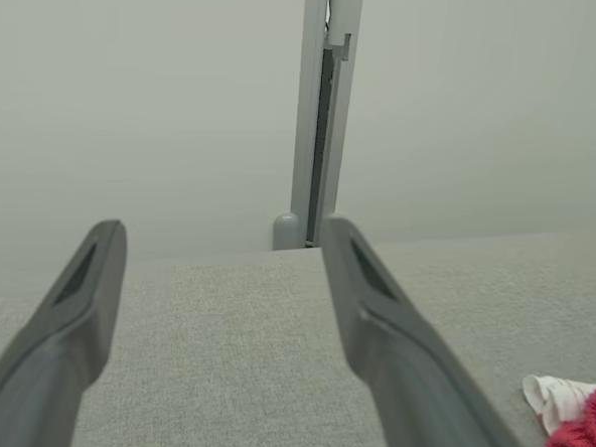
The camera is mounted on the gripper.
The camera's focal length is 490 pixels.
[request] need distance the grey post @ <331, 26> to the spot at <85, 340>
Answer in mm. No need to be exact. Spell it out.
[reply] six hundred forty-seven millimetres
[request] how far past the spot at <166, 440> is the spot at <316, 44>, depth-wise
Answer in mm. No need to be exact. Spell it out.
[reply] four hundred eighteen millimetres
[request] Tell me the distance between the camera and the grey post @ <331, 26>. Answer in mm. No need to be exact. Spell it out.
[reply] six hundred fifty-three millimetres
[request] How far would I have to move to get from the spot at <166, 440> to the spot at <316, 44> in a straight line in mm? No need to be exact. Spell it out.
[reply] five hundred fifty-one millimetres
[request] How much farther off is the spot at <592, 19> than the spot at <192, 361> in mm? No need to be exact. Spell it out.
[reply] four hundred thirty millimetres
